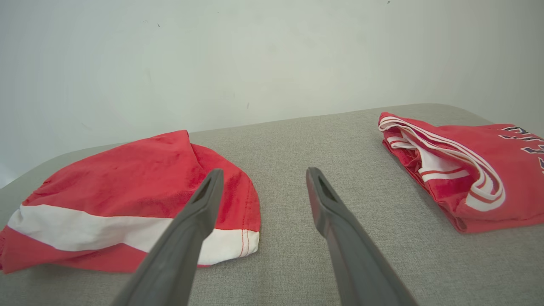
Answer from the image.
Query: Is distance camera to the jersey at (459, 161) smaller than 40 centimeters?
Result: Yes
Query: Work out how far the garment at (128, 199) is from the camera's viewpoint.
Result: I'd say 20.6 centimeters.
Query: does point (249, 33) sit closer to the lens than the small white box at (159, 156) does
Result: The camera can't see the small white box from here.
